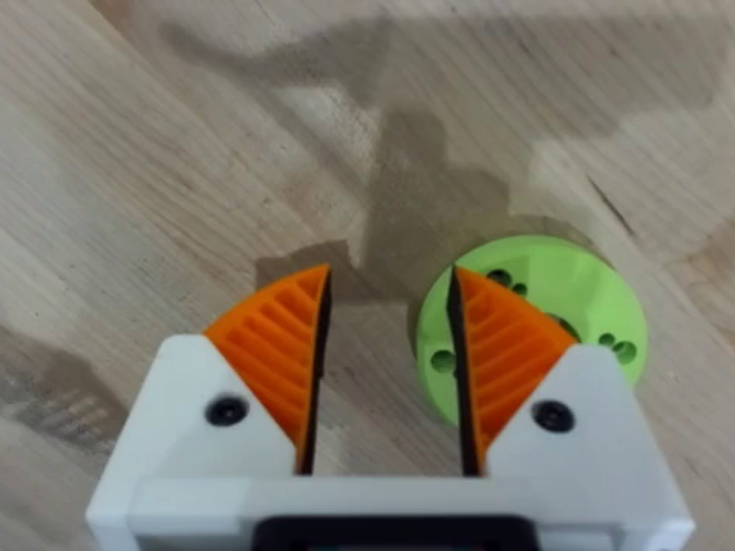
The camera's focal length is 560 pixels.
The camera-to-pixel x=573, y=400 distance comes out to 4.6 inches.
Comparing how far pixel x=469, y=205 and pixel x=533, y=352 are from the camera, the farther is pixel x=469, y=205.
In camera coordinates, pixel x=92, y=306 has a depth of 9.2 inches.
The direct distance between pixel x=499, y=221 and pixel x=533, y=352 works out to 3.6 inches.
